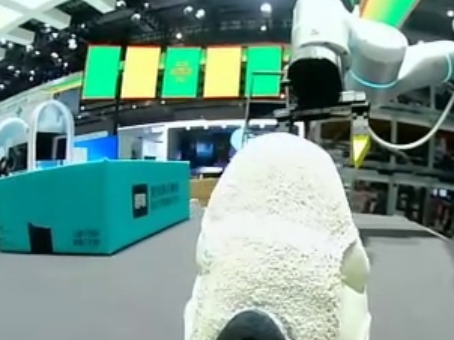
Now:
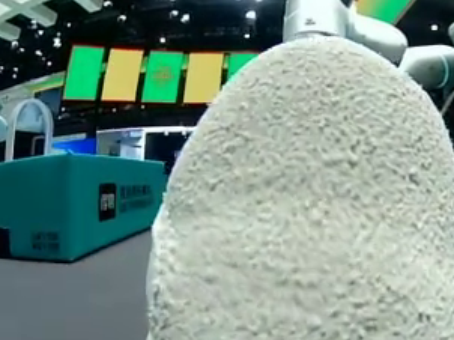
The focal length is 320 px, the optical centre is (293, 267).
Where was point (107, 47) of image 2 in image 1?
[123, 46]
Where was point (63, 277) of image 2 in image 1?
[103, 270]
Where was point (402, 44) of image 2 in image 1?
[402, 47]
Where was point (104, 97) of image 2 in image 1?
[124, 94]
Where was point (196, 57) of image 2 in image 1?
[213, 52]
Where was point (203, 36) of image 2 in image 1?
[220, 31]
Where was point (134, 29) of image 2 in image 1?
[150, 26]
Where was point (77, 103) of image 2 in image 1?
[96, 101]
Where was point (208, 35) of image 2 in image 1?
[224, 29]
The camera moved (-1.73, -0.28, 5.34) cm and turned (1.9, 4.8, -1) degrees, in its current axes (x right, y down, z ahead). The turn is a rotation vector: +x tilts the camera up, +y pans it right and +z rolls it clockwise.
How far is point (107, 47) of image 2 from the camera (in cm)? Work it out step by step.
In image 1: (123, 46)
Lens distortion: too large to triangulate
Depth ~ 408.6 cm
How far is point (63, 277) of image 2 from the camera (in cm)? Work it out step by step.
In image 1: (103, 270)
Lens distortion: too large to triangulate
Depth ~ 29.0 cm
